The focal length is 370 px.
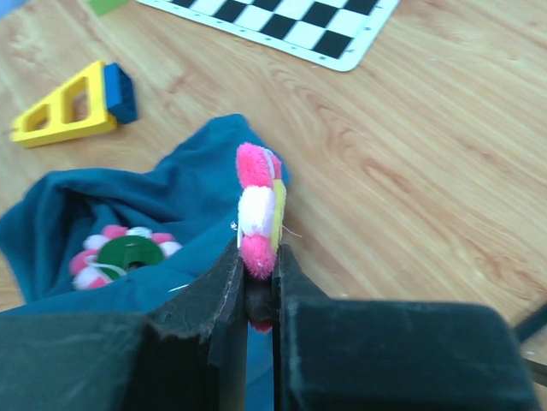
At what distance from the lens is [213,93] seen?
41.8cm

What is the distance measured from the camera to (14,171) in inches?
16.52

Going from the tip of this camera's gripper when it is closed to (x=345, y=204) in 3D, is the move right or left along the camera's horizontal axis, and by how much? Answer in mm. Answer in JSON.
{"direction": "right", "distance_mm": 71}

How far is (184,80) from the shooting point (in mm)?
432

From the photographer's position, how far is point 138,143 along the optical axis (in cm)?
40.6

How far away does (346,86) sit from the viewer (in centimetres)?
39.1

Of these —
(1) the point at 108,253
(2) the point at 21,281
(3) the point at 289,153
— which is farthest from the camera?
(3) the point at 289,153

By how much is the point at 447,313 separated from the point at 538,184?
0.36 metres

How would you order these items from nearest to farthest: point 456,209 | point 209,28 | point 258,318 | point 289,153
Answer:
point 258,318 < point 456,209 < point 289,153 < point 209,28

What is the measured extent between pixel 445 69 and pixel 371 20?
0.11m

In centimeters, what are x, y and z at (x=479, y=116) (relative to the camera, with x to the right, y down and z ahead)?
(20.0, -8.7, 35.1)

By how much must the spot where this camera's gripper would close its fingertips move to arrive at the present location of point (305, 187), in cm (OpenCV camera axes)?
(3.5, -3.5, 20.2)

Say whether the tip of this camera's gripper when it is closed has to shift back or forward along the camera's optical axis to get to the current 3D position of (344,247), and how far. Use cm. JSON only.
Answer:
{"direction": "forward", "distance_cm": 17.2}

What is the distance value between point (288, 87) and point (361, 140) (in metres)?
0.10

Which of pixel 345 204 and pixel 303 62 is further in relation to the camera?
pixel 303 62

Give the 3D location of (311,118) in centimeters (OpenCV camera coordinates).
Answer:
(4.0, -9.1, 38.2)

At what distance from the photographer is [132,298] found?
0.21 meters

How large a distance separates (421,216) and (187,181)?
21.7 cm

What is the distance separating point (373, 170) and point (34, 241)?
11.40 inches

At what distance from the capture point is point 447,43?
1.290 ft

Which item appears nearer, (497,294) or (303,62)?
(497,294)

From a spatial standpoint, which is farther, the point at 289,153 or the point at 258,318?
the point at 289,153

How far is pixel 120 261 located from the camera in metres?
0.24

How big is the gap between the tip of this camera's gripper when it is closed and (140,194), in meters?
0.19

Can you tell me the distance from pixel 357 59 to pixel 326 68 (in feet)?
0.12

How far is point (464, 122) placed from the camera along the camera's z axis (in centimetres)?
35.1

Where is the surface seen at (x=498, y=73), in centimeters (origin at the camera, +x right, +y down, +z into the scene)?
(23.0, -13.5, 36.7)
